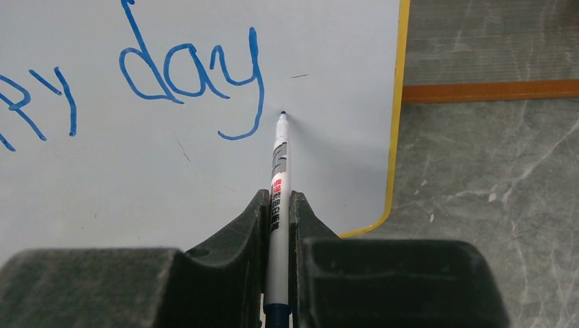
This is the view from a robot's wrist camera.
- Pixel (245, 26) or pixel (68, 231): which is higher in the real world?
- Pixel (245, 26)
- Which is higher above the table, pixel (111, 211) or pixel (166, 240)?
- Pixel (111, 211)
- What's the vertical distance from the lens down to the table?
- Around 0.327 m
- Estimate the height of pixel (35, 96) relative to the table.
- Around 0.176 m
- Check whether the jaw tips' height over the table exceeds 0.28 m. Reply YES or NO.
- NO
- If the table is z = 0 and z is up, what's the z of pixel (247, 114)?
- Around 0.146 m
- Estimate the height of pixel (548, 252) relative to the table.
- Around 0.000 m
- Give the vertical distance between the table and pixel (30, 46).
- Around 0.195 m
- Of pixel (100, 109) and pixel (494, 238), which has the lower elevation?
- Pixel (494, 238)
